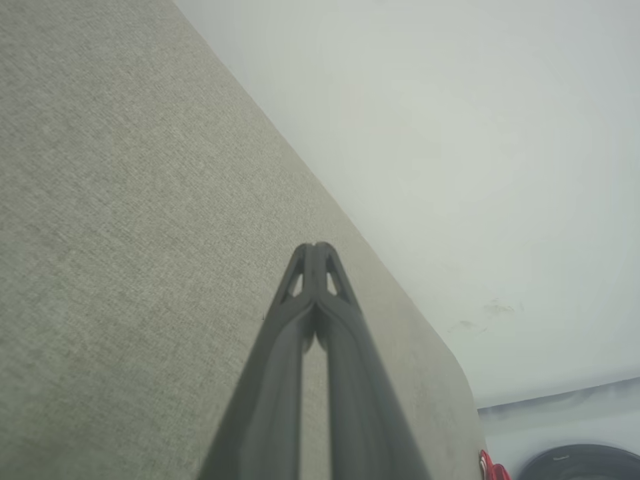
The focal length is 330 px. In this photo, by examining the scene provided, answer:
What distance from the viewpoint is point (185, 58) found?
1.021ft

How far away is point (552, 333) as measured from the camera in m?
0.847

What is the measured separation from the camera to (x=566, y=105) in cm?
52.1

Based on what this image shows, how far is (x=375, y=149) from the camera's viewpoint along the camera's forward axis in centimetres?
60.8

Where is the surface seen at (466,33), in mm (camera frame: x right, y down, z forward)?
(223, -315, 477)

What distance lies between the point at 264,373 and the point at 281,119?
23.14 inches

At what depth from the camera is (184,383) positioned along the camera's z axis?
6.94 inches

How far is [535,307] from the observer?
800 millimetres

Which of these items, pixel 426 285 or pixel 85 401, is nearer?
pixel 85 401

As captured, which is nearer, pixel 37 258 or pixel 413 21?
pixel 37 258

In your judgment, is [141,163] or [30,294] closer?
[30,294]

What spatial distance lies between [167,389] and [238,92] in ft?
1.041

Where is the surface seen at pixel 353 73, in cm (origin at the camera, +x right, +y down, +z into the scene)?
(5.5, -27.8, 53.2)

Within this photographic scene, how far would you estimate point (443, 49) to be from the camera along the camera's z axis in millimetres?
494

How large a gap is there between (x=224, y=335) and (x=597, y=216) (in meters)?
0.761

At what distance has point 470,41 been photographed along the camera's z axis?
0.482 m

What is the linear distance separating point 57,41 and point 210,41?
1.269 feet
